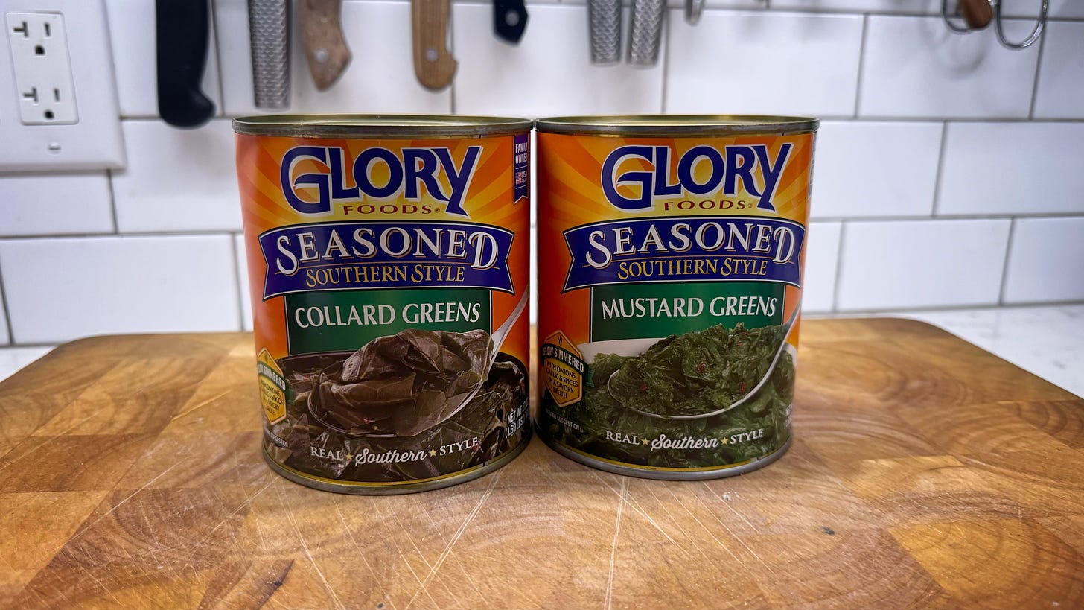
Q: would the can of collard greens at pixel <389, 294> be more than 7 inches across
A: no
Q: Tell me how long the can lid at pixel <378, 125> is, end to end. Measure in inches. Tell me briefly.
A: 3.8 inches, roughly.
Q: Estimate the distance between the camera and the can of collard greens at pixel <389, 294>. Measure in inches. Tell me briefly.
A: The depth is 13.8 inches.
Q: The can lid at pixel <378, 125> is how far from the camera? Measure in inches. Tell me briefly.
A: 13.3 inches, roughly.
